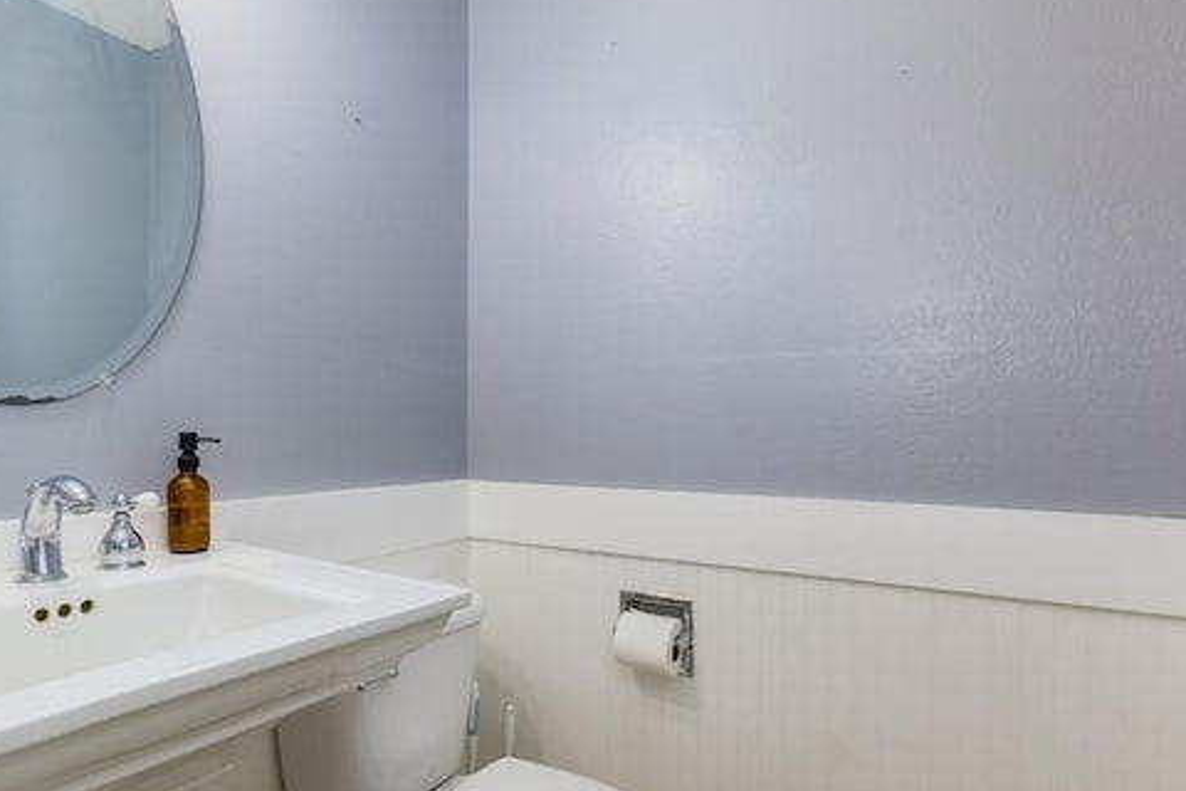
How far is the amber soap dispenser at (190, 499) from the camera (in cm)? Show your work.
Edge pixels: (197, 432), (184, 554)
True size ≈ 17.5 cm
Size in the image = √((197 - 184)² + (554 - 432)²) = 123 px
Focal length ≈ 740 px
Distance = focal length × true size / size in the image = 740 × 17.5 / 123 = 105.3 cm
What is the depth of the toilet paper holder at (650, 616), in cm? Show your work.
Edge pixels: (654, 594), (654, 671)
True size ≈ 14.3 cm
Size in the image = 671 - 594 = 77 px
Distance = focal length × true size / size in the image = 740 × 14.3 / 77 = 137.4 cm
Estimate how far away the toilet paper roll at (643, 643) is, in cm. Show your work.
Edge pixels: (612, 643), (680, 643)
True size ≈ 12.7 cm
Size in the image = 680 - 612 = 68 px
Distance = focal length × true size / size in the image = 740 × 12.7 / 68 = 138.2 cm
